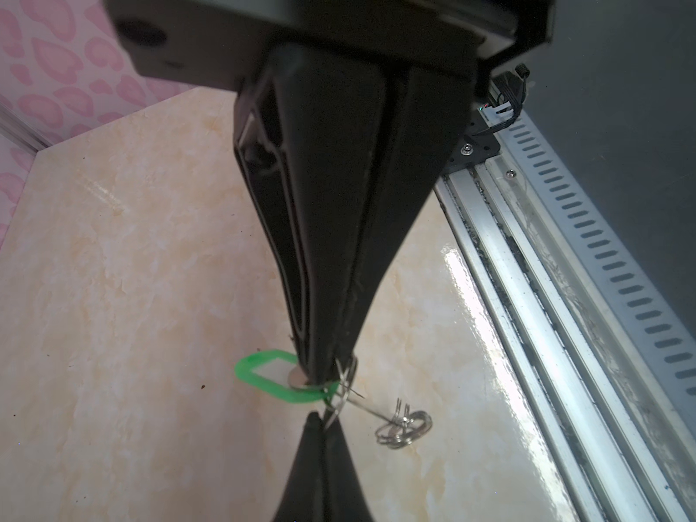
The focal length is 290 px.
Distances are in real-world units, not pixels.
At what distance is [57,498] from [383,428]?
34.9cm

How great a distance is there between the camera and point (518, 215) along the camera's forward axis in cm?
32.5

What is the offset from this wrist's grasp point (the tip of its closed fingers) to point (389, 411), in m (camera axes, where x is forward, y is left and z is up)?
(0.176, -0.046, -0.076)

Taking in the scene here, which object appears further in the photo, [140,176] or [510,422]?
[140,176]

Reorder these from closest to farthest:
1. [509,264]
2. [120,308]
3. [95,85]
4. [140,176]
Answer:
[509,264], [120,308], [140,176], [95,85]

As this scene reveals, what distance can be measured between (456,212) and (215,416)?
1.081 ft

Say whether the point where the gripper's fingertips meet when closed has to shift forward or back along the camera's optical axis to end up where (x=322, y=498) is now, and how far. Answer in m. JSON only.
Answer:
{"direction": "back", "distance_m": 0.029}

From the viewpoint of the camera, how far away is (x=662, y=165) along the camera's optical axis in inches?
12.66

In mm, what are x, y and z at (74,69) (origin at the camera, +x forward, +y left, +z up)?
(510, 524, 344)

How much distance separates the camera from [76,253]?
41.7 centimetres

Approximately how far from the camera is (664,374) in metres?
0.25

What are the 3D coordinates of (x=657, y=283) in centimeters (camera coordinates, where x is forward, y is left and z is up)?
(27.9, -26.4, -1.8)

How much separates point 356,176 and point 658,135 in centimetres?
42.9

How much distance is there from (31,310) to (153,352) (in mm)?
243

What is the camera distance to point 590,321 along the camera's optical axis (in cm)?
27.3

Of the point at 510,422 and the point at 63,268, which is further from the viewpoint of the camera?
the point at 63,268

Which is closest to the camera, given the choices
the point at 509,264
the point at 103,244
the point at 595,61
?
the point at 509,264

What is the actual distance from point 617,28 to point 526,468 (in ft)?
1.62

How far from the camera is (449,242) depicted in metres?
0.33

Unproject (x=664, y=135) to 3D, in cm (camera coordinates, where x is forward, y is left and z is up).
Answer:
(33.3, -32.1, 12.0)

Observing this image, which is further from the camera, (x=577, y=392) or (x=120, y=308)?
(x=120, y=308)

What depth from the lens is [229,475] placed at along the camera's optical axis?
26.5 centimetres

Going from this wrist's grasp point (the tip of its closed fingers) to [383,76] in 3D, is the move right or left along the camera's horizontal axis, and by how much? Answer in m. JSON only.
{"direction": "right", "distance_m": 0.017}

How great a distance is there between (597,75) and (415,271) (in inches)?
12.56

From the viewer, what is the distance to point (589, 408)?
0.25 metres

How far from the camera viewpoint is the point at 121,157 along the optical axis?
494 mm

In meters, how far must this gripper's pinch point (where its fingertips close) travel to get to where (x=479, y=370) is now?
0.22
